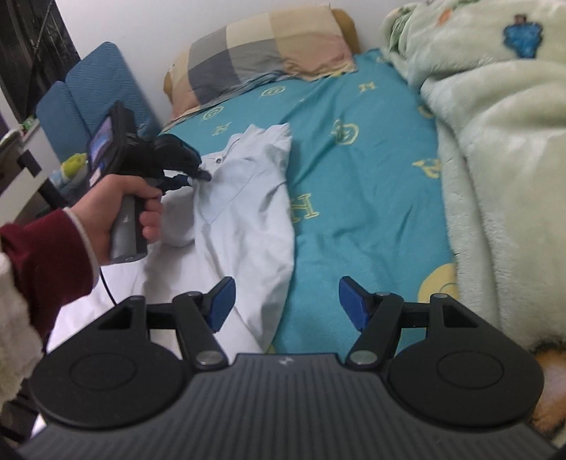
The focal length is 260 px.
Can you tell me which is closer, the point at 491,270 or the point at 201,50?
the point at 491,270

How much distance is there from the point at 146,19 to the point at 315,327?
1346 millimetres

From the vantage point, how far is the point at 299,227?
30.0 centimetres

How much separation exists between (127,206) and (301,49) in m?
0.79

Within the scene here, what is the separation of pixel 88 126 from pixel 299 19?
1.14 m

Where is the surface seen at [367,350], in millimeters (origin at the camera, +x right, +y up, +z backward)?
(20, -33, -60)

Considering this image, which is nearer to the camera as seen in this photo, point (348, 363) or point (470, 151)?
point (348, 363)

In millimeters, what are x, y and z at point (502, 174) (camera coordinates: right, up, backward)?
(124, 27, -114)

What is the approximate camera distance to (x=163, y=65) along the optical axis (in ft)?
3.19

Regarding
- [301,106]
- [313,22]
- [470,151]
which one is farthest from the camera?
[313,22]

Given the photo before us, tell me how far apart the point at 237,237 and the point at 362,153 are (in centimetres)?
23.6

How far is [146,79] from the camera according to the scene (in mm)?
1009

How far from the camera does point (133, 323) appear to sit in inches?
2.58

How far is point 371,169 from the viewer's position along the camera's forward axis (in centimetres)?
35.4

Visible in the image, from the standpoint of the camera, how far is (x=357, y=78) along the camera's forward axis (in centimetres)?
61.5

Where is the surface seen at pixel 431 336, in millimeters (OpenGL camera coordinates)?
(39, -32, -60)

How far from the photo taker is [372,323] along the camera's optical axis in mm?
74

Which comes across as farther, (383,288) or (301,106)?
(301,106)

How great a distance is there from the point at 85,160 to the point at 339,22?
125.1cm

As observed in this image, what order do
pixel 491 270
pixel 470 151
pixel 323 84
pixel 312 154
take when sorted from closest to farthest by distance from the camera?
1. pixel 491 270
2. pixel 470 151
3. pixel 312 154
4. pixel 323 84

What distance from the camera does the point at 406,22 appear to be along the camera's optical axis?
452 millimetres

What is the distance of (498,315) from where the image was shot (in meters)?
0.11

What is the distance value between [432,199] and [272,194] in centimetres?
18.6
